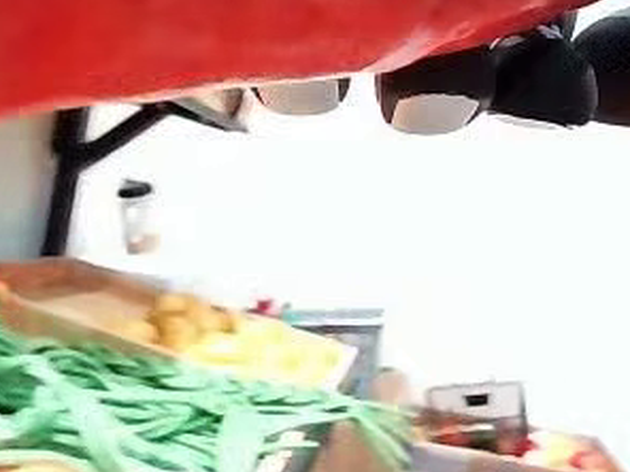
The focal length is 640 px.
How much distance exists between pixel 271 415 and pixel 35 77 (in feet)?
1.69

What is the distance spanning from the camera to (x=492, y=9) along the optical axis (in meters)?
0.09

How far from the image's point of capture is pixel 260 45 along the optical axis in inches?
2.85

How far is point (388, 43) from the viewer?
3.21 inches

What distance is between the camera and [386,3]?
76 millimetres

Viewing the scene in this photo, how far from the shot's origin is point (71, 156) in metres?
1.04

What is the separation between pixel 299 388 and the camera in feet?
2.08

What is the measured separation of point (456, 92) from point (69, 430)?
0.39 meters

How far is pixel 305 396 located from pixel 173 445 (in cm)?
14.5

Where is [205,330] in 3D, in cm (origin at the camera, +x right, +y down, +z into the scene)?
(-13.7, 11.8, 84.5)

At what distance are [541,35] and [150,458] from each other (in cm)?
41.9

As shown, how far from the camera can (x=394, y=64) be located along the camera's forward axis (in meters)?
0.09

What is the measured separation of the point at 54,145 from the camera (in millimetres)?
1046

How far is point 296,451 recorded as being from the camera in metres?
0.51

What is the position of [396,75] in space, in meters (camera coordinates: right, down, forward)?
(0.015, -0.030, 0.117)

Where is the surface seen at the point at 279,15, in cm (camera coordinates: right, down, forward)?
(-0.4, -2.5, 7.1)
